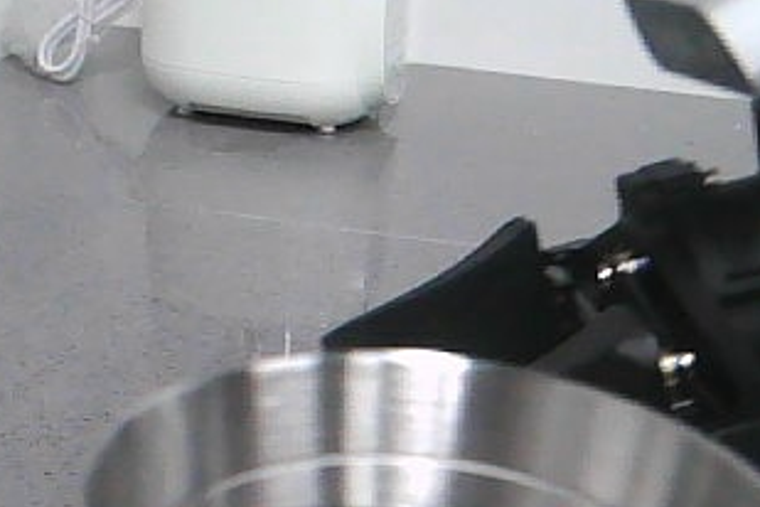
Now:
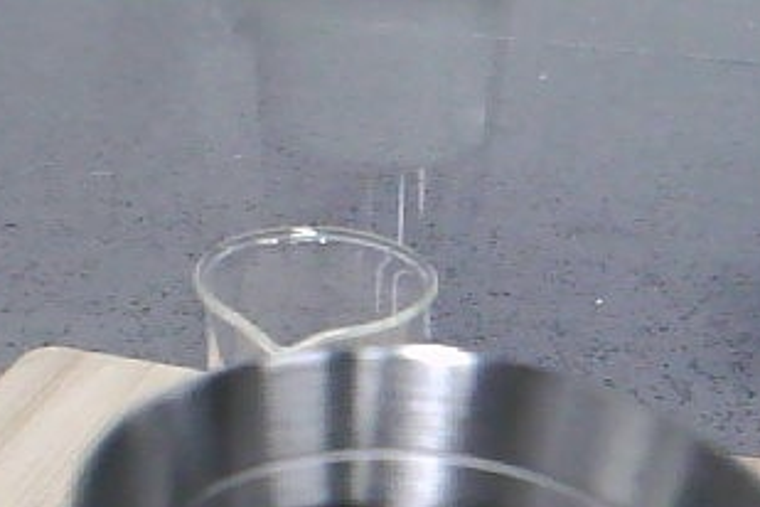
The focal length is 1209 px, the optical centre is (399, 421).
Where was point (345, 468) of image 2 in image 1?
moved
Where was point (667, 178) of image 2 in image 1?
hidden
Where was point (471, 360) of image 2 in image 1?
moved
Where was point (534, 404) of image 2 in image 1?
moved
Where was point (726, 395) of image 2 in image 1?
out of view
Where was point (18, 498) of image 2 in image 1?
out of view
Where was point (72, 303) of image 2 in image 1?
out of view
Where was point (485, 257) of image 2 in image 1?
hidden
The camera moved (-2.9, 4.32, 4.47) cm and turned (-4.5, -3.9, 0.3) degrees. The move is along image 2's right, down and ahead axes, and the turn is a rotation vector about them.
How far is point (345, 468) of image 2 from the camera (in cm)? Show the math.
Match in image 1: it moved, so can't triangulate
Depth ≈ 11.3 cm
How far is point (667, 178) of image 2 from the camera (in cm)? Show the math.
Match in image 1: hidden, so can't triangulate
Depth ≈ 53.8 cm
